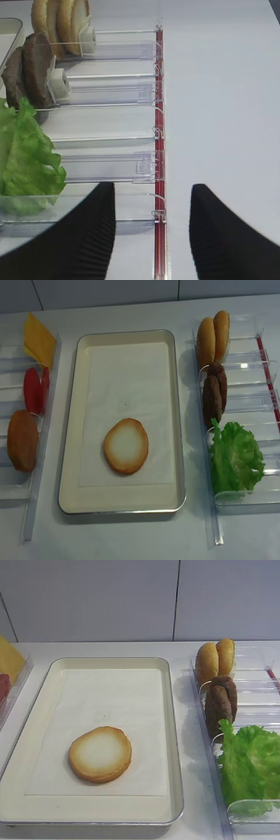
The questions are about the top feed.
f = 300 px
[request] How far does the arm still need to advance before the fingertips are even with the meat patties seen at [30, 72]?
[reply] 22.6 cm.
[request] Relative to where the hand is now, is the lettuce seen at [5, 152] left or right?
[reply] Left.
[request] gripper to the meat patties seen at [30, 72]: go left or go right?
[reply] Left.
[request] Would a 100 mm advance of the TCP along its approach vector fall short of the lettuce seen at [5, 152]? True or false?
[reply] True.
